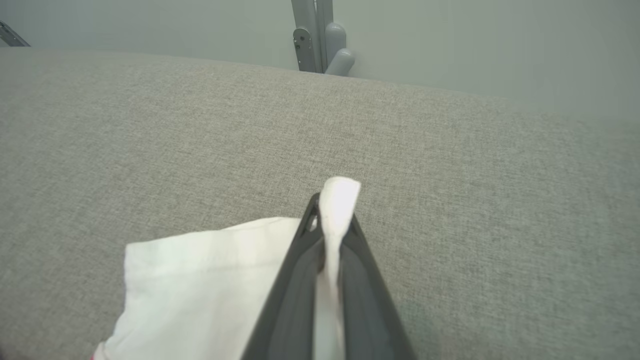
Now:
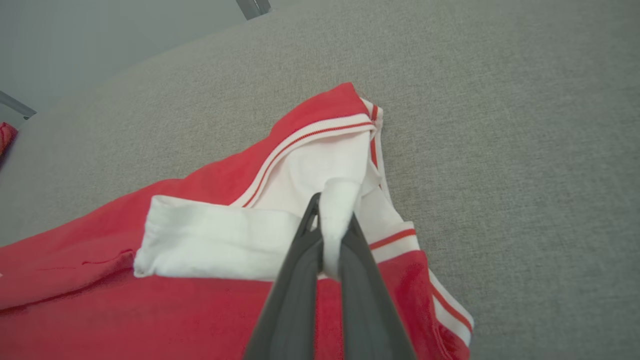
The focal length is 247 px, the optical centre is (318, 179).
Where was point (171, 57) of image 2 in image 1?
[132, 114]
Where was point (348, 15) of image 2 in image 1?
[456, 240]
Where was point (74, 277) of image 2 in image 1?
out of view
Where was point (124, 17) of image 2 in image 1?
out of view
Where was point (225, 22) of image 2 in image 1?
[253, 26]
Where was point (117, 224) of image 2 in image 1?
out of view
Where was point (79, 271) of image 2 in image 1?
out of view
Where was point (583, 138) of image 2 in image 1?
out of view
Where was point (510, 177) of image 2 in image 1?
out of view
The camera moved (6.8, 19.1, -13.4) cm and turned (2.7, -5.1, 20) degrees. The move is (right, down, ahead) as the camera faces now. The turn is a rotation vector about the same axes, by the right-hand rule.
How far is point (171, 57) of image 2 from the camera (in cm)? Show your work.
In image 1: (132, 114)
Lens distortion: small
Corrected for the turn = (132, 114) rotated by (-2.7, 5.1, -20) degrees = (157, 189)
Parallax in y = 189 − 57 = 132 px
Pixels from centre = 189 − 179 = 10 px
Depth = (focal length × move down − pixels from centre × move ahead) / parallax = (247 × 19.1 − 10 × (-13.4)) / 132 = (4717.7 − (-134)) / 132 = 4851.7 / 132 = 36.8 cm
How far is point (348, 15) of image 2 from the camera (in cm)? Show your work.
In image 1: (456, 240)
Lens distortion: small
Corrected for the turn = (456, 240) rotated by (-2.7, 5.1, -20) degrees = (503, 198)
Parallax in y = 198 − 15 = 183 px
Pixels from centre = 198 − 179 = 19 px
Depth = (focal length × move down − pixels from centre × move ahead) / parallax = (247 × 19.1 − 19 × (-13.4)) / 183 = (4717.7 − (-254.6)) / 183 = 4972.3 / 183 = 27.2 cm
